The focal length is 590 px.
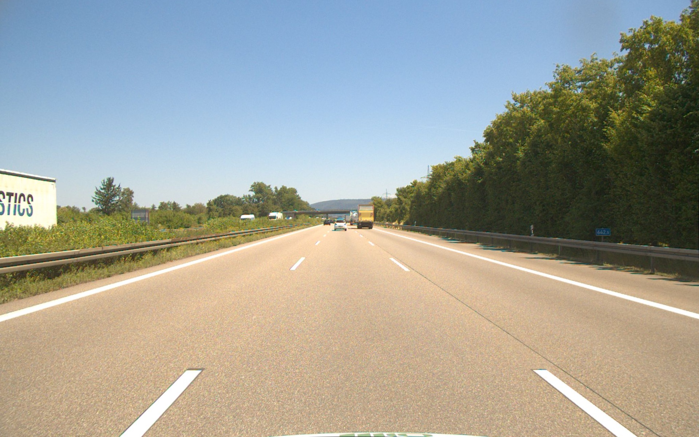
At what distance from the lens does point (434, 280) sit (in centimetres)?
1508

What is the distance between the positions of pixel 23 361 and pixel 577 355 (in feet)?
20.4

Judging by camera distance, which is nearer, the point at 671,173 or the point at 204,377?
the point at 204,377

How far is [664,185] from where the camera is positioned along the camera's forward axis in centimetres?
2281

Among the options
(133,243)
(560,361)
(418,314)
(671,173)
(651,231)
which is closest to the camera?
(560,361)

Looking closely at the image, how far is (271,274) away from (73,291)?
5.49 metres

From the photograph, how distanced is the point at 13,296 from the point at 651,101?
22.0 metres

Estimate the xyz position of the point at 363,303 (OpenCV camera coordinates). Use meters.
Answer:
(0.16, 1.56, 10.89)

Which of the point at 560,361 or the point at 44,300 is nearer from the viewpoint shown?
the point at 560,361

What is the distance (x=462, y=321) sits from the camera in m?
8.89

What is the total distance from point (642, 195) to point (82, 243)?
70.1 feet

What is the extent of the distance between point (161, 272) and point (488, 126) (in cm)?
3737

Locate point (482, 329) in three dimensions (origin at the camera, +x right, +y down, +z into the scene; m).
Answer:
(1.78, 1.53, 8.22)

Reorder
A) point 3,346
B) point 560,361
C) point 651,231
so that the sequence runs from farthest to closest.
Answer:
point 651,231 → point 3,346 → point 560,361

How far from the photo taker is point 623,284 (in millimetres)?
14356

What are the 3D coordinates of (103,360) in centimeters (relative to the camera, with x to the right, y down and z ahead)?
(-270, 149, 631)

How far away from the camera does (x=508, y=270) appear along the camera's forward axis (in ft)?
60.1

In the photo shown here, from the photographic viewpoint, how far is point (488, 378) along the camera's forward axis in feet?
18.8

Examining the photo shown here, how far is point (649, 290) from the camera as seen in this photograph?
13.2 metres

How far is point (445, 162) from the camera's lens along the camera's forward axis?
73269mm

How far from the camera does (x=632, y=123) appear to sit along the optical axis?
2490 centimetres

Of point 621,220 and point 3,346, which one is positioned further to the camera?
point 621,220

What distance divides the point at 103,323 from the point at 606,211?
25.0 meters
